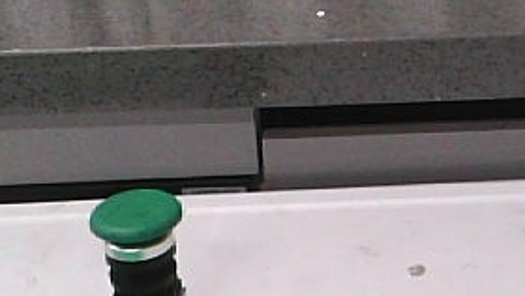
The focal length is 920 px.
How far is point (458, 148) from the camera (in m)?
0.557
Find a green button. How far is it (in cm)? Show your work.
Position in the image: (134, 216)
Edges: (90, 218), (180, 218)
Size in the image = 180 - 90 = 90 px
Physical size ~ 3.7 cm
Distance from the camera = focal length * physical size / size in the image = 920 * 3.7 / 90 = 37.8 cm
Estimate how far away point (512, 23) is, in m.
0.531
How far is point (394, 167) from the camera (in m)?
0.562
